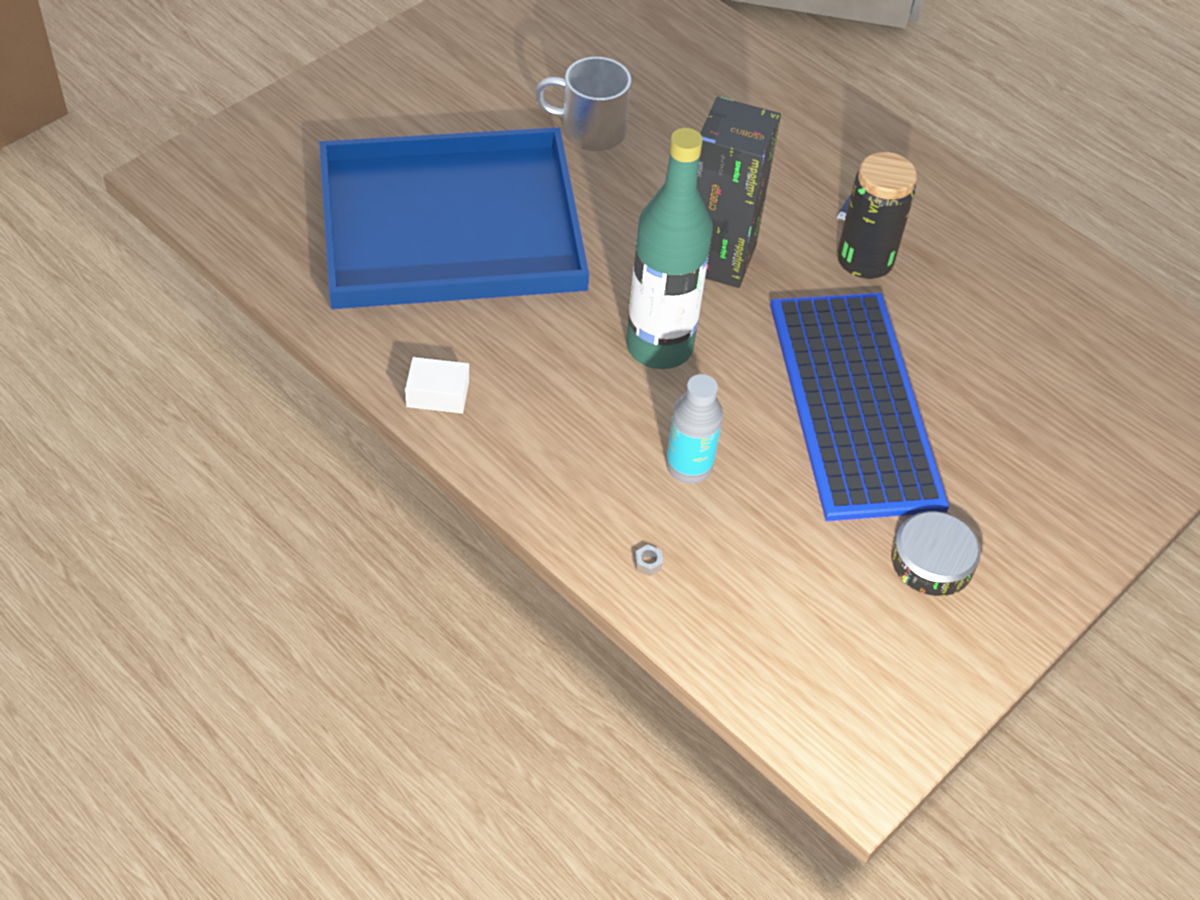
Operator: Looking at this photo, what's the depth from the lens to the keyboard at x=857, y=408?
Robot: Relative to the camera, the keyboard at x=857, y=408 sits at a depth of 5.7 ft.
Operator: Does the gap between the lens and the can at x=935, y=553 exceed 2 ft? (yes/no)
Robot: yes
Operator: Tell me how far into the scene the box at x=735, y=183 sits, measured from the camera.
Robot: The camera sees the box at x=735, y=183 at a depth of 5.7 ft.
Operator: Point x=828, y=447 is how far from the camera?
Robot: Along the camera's viewing axis, point x=828, y=447 is 5.6 ft out.
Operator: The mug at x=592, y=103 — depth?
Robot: From where the picture was taken, the mug at x=592, y=103 is about 6.3 ft away.
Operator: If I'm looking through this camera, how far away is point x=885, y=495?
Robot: From the viewpoint of this photo, point x=885, y=495 is 5.5 ft away.
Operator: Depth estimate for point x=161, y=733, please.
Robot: The distance between the camera and point x=161, y=733 comes out to 7.2 ft.
